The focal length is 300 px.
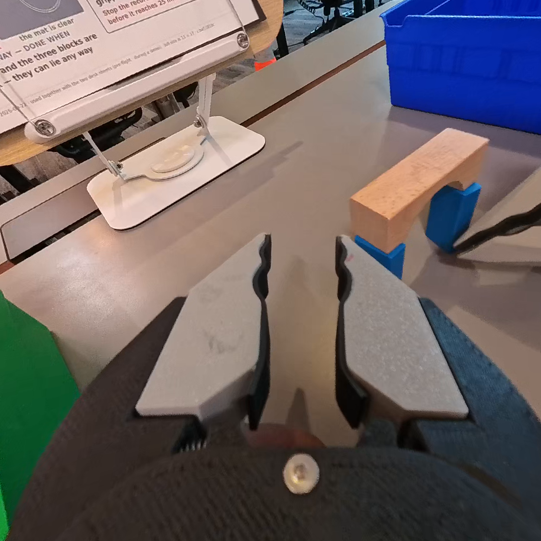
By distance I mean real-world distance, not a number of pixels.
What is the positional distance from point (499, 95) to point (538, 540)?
0.39 m

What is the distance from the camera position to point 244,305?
3.63 inches

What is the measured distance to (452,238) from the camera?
0.22 metres

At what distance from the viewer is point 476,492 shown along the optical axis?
45mm

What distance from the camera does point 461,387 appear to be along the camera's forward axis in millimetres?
63

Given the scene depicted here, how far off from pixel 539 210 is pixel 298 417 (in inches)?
7.45

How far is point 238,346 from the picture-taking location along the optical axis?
0.08m

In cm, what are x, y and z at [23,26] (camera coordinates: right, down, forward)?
(-17.8, -18.1, 24.3)

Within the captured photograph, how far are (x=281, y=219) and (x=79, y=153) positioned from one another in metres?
1.81

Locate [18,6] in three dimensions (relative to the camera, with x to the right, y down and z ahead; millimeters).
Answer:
(-179, -192, 238)

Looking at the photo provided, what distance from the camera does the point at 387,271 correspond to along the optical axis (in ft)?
0.33

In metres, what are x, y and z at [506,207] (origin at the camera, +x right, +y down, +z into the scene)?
(0.143, -0.038, 0.163)

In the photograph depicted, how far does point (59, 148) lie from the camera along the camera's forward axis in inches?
63.28

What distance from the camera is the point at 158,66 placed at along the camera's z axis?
0.930ft

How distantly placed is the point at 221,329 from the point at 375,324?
0.04 meters

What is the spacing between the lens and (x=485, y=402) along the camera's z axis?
0.06m

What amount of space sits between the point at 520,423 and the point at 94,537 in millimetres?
77
